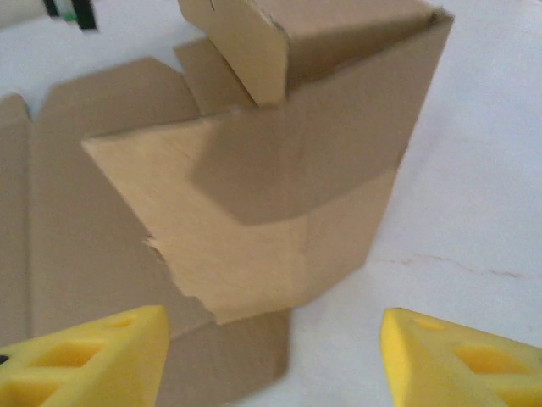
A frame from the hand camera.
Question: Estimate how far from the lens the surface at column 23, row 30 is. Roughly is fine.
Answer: 18 inches.

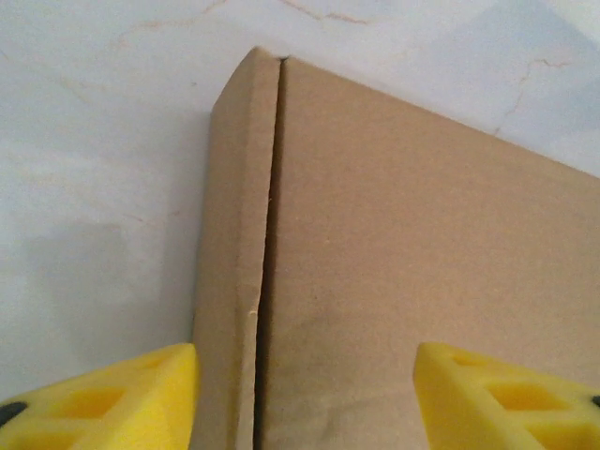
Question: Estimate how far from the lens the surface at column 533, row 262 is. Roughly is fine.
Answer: 7 inches.

